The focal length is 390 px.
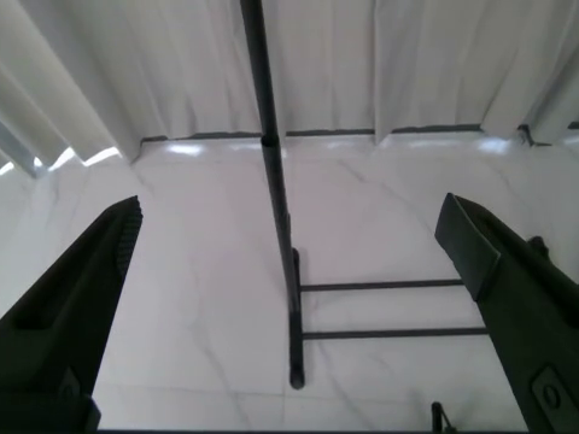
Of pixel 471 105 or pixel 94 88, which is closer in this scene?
pixel 94 88

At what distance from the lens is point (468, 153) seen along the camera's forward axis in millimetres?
1412

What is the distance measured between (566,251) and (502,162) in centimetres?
34.9

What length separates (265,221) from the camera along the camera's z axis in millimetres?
1307

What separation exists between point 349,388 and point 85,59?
47.42 inches

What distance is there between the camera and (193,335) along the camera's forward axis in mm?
1123

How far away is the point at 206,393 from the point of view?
1.039 meters

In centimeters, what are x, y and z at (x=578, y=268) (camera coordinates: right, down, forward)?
(81.8, 14.6, 117.6)

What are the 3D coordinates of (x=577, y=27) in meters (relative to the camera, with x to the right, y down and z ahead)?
(0.761, -0.506, 1.103)

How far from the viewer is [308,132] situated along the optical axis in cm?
146.8

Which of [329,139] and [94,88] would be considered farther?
[329,139]

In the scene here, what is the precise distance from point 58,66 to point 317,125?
2.850ft

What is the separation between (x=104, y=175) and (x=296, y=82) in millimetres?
791

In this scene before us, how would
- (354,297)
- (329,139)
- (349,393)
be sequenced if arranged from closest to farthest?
1. (349,393)
2. (354,297)
3. (329,139)

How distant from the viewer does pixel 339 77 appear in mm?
1307

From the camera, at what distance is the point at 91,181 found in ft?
4.688

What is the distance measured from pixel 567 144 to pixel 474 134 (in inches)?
11.86

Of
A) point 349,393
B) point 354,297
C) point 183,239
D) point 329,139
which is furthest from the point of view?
point 329,139

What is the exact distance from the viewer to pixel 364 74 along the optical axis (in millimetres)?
1284

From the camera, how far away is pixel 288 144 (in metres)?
1.451

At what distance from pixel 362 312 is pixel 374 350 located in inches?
4.19

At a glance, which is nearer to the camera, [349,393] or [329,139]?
[349,393]

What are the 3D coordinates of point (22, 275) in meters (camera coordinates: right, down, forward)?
(-0.892, 0.196, 1.239)
